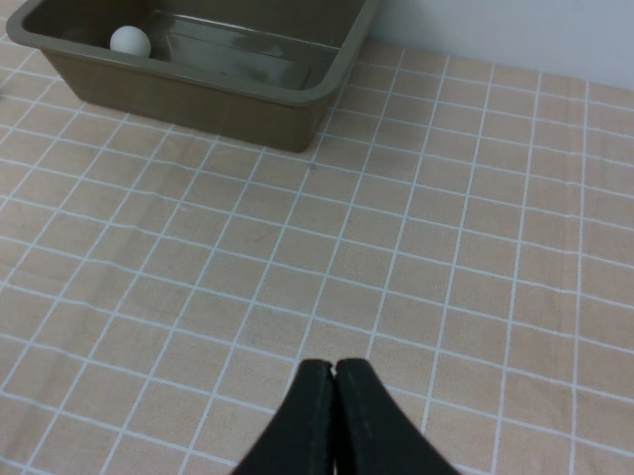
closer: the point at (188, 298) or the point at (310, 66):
The point at (188, 298).
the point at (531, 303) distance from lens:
466 millimeters.
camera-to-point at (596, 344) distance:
444 millimeters.
